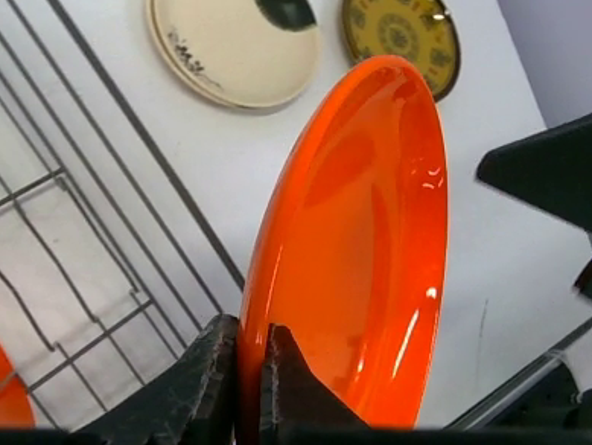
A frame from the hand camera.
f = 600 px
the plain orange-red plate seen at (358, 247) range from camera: 21.2 centimetres
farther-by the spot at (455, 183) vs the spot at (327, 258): 44.3 centimetres
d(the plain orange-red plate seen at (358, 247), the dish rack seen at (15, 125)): 30.3 centimetres
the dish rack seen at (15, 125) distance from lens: 41.1 centimetres
